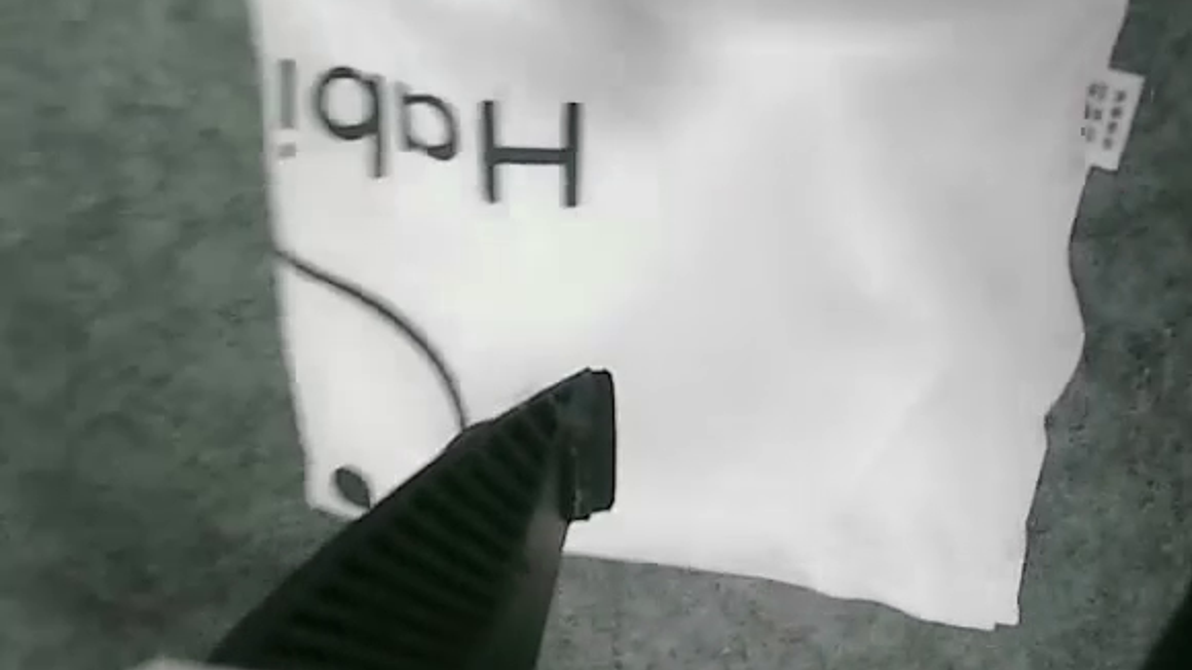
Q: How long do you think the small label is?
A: around 0.7 in
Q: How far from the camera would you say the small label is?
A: around 6.8 in
